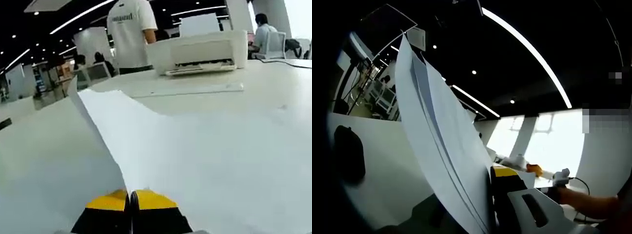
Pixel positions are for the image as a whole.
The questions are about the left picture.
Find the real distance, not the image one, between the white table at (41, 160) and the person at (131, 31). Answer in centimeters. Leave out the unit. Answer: 129.2
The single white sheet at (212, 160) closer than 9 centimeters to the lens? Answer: no
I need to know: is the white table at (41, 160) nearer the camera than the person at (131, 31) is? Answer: yes
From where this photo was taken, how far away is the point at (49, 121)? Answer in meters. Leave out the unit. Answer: 0.412
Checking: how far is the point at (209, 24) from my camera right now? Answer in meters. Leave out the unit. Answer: 0.790
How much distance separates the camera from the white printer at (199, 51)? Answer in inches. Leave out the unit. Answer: 25.0
